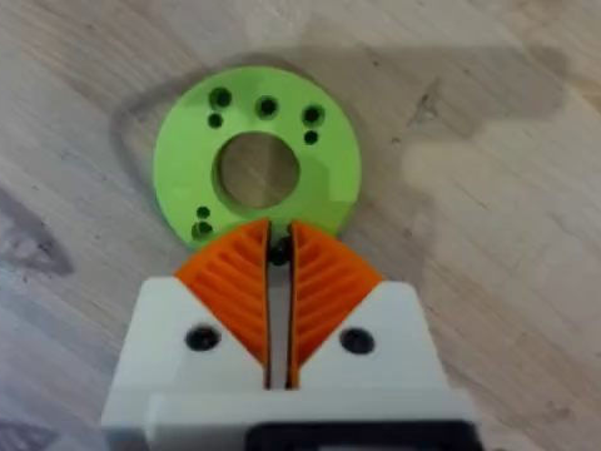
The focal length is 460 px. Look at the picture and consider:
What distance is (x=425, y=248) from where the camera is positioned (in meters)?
0.23

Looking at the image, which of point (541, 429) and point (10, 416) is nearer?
point (10, 416)

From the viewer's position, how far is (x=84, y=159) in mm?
206

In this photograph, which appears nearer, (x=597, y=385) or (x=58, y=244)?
(x=58, y=244)

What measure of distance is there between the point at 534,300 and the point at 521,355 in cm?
3.2

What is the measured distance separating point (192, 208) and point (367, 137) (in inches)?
3.43

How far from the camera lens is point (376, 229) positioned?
0.23 meters

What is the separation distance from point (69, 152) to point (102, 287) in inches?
2.70

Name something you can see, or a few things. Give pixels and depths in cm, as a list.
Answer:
- green disc [256, 149]: 21.0 cm

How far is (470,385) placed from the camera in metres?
0.26

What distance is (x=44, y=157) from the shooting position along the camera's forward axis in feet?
0.67

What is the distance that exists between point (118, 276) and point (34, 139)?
0.07m

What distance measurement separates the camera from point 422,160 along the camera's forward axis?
221mm

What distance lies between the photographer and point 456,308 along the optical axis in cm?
24.4

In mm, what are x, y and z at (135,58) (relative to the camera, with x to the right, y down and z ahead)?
(-73, -74, 197)

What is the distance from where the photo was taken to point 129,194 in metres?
0.21

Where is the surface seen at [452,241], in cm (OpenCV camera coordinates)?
(7.5, 0.8, 23.3)
